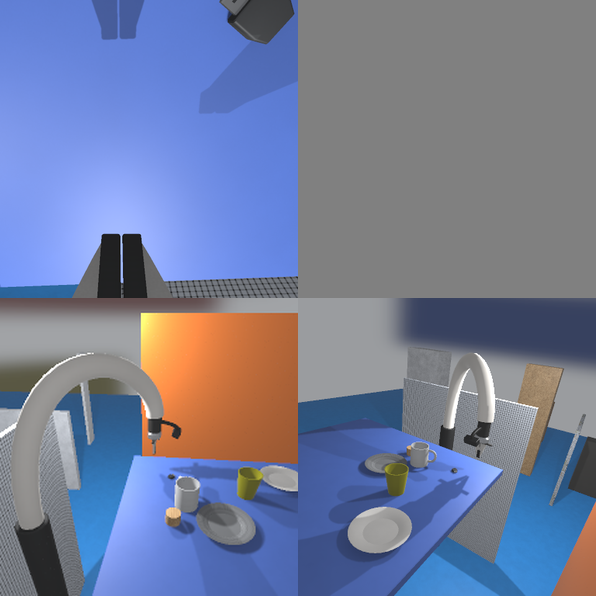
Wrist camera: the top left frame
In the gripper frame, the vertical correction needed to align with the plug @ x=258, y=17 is 0.073 m up.
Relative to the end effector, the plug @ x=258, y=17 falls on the right.
